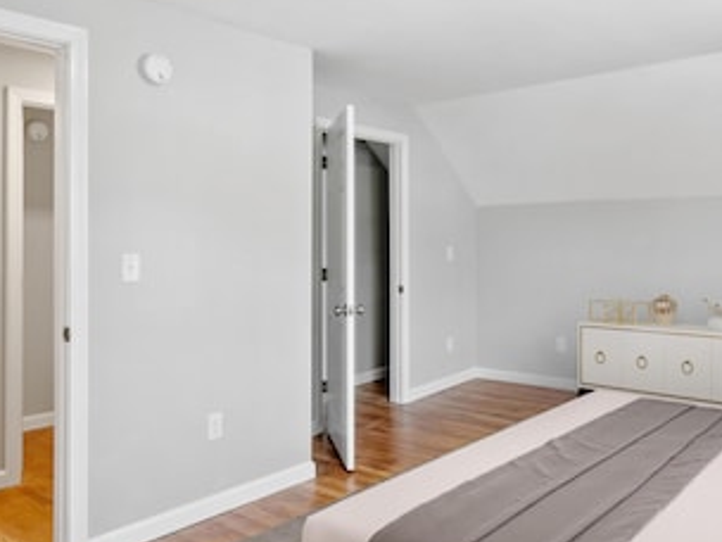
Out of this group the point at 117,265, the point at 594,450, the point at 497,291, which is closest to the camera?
the point at 594,450

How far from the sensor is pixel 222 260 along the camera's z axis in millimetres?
3474

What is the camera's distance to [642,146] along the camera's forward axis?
4792 millimetres

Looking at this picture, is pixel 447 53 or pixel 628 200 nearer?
pixel 447 53

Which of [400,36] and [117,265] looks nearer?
[117,265]

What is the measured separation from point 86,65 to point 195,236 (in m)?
0.87

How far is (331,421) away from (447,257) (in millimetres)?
2149

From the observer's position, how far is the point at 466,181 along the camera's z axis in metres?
6.15

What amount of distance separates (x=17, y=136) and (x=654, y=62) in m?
3.72

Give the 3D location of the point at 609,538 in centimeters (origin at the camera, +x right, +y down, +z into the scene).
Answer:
(69, 73, 184)

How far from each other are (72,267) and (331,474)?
6.11 ft

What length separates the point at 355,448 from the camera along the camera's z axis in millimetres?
4341

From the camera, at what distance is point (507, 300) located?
20.3 ft

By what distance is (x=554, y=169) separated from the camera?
5.45 metres

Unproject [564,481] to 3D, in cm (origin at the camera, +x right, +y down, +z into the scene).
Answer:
(69, 70, 225)

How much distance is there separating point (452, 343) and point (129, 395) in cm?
355

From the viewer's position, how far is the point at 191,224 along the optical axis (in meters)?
3.33

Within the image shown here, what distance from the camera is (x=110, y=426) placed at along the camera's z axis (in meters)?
3.08

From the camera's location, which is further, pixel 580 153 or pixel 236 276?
pixel 580 153

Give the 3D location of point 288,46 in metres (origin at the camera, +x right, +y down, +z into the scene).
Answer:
(-0.37, -1.22, 3.71)

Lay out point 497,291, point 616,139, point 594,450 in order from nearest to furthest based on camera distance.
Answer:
point 594,450 < point 616,139 < point 497,291

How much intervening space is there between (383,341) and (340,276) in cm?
249

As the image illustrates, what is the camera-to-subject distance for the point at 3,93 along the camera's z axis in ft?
12.8
